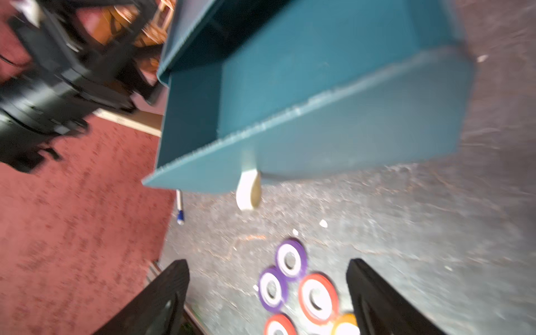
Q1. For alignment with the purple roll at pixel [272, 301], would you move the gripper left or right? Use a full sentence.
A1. The purple roll at pixel [272, 301] lies to the gripper's right.

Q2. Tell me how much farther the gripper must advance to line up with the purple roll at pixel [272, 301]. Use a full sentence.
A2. Measured along the approach axis, the fingertips are short of the purple roll at pixel [272, 301] by 0.106 m.

